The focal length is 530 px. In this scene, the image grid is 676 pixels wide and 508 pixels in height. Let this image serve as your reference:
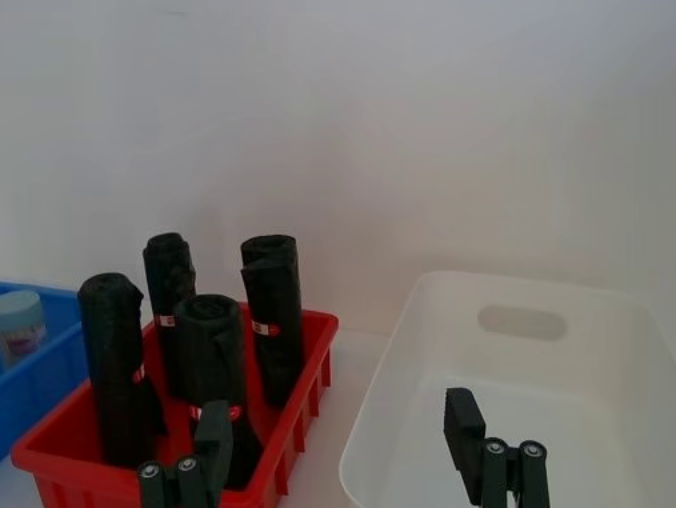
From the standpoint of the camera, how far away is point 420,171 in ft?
1.777

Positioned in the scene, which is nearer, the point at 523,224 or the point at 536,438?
the point at 536,438

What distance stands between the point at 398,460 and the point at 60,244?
53.7cm

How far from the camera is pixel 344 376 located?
547 mm

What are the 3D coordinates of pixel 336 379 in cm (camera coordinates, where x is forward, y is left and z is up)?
(54.1, 0.1, -12.9)

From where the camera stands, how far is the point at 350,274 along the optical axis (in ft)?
1.998

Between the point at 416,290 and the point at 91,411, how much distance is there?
0.289 meters

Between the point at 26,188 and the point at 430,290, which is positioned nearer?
the point at 430,290

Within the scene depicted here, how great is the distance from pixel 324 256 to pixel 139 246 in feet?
0.819

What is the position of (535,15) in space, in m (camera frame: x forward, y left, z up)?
(0.462, -0.174, 0.211)

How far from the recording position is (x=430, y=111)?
517 mm

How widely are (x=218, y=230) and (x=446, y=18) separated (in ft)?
1.127

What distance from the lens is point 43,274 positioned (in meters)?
0.731

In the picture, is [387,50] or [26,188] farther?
[26,188]

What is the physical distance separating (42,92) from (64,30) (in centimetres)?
8.5

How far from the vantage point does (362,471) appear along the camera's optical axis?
1.142ft

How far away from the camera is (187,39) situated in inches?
21.75

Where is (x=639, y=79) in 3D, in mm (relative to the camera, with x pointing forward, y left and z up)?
(460, -264, 153)

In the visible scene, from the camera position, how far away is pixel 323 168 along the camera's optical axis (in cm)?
56.9

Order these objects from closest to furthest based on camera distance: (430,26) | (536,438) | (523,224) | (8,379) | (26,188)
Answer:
(8,379) < (536,438) < (430,26) < (523,224) < (26,188)

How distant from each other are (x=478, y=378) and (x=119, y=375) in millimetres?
335

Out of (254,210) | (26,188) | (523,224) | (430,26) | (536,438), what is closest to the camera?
(536,438)

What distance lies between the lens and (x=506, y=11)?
467 mm
